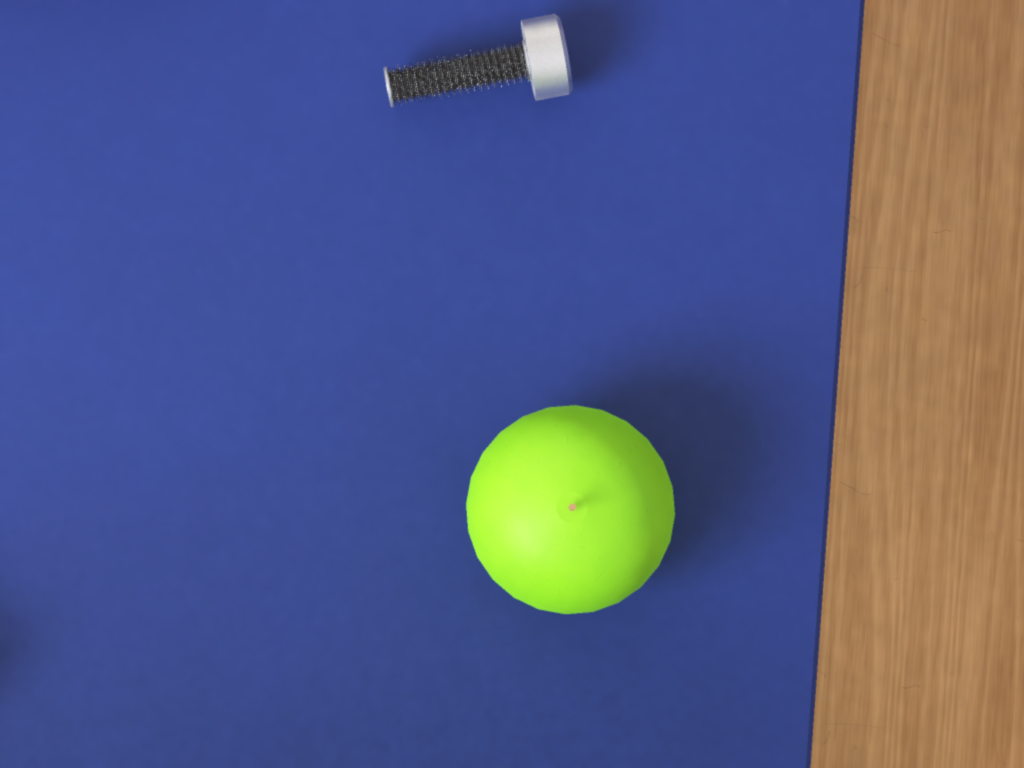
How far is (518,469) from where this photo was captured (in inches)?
29.31

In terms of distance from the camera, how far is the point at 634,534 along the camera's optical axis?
743mm

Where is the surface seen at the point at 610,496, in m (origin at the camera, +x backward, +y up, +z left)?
(-0.739, -0.039, -0.034)

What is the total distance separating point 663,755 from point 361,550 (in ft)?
0.447

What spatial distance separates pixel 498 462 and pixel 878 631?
2.608 feet

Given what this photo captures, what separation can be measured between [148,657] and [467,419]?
149mm

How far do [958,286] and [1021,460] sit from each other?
0.424 ft

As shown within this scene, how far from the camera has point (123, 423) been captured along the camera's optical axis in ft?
2.658

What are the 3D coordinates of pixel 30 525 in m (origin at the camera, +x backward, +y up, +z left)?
(-0.808, -0.053, 0.181)

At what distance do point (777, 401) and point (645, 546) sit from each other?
95mm

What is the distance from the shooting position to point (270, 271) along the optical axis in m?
0.814

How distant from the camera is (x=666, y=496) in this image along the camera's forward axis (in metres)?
0.757

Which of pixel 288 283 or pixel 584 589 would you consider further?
pixel 288 283

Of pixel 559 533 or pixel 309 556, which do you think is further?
pixel 309 556

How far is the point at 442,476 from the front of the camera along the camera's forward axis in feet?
2.649

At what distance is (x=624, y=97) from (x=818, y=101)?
2.91 inches

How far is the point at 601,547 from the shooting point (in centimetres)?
73.9

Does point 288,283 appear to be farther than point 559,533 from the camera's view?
Yes

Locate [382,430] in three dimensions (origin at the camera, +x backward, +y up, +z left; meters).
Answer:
(-0.809, -0.018, 0.049)

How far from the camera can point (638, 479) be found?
2.447 ft

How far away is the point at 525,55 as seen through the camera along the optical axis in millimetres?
797
